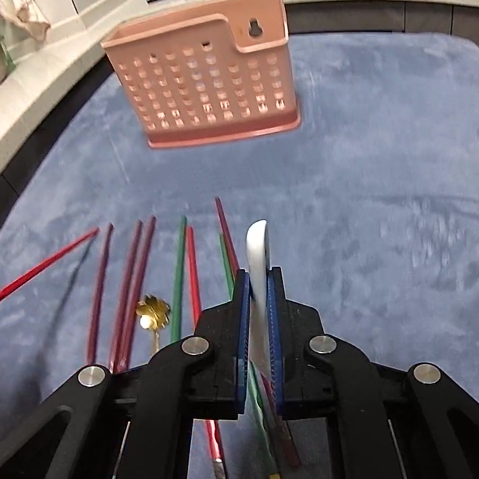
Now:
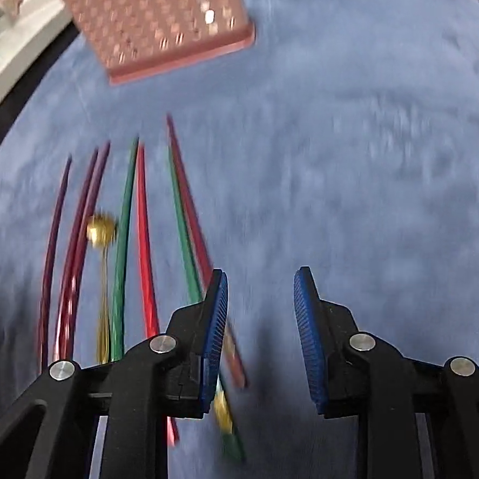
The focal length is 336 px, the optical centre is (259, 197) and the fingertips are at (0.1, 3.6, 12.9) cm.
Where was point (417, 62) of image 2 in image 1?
[455, 165]
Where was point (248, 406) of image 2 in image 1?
out of view
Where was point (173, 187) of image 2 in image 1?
[226, 276]
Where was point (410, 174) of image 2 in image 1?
[445, 283]
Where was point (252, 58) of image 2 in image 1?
[299, 143]
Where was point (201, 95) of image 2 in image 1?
[250, 180]
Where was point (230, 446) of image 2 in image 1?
out of view
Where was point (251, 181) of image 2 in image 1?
[303, 283]
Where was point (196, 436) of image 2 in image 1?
out of view
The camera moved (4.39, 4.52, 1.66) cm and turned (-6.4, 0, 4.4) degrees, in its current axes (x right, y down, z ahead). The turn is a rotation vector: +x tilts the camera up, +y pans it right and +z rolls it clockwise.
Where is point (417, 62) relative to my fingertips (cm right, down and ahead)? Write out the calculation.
Same point in image 1: (455, 165)
Lens distortion: too large to triangulate
Depth by eye ≈ 26.8 cm
Right of the camera ≈ 14.6 cm
Down from the camera ≈ -12.5 cm
From the fingertips = (right, down, depth) - fingertips = (14.6, -12.5, 26.8) - (0.1, 3.6, 12.9) = (14.5, -16.1, 13.9) cm
Between the fingers? no
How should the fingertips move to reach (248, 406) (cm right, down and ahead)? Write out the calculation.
Same point in image 1: out of view, so can't triangulate
Depth by eye ≈ 15.5 cm
Right of the camera ≈ -0.6 cm
Down from the camera ≈ 11.2 cm
From the fingertips = (right, down, depth) - fingertips = (-0.6, 11.2, 15.5) - (0.1, 3.6, 12.9) = (-0.7, 7.6, 2.6) cm
Between the fingers? no
